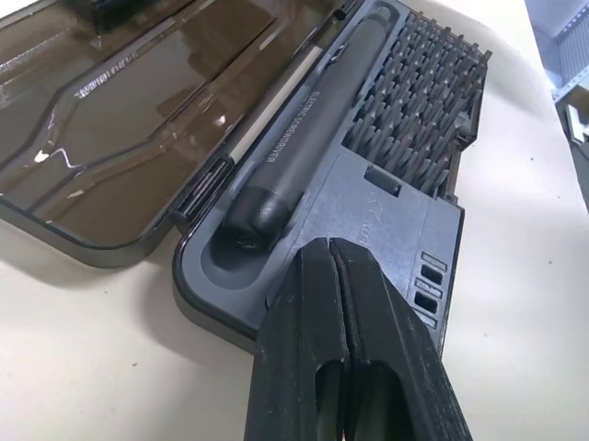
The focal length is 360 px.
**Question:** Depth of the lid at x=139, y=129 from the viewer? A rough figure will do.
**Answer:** 11 cm.

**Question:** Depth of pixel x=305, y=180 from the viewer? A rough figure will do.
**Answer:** 11 cm.

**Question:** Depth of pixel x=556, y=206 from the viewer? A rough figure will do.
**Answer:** 19 cm.

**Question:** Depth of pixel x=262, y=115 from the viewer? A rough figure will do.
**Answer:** 13 cm.

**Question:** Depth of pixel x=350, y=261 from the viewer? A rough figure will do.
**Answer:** 8 cm.

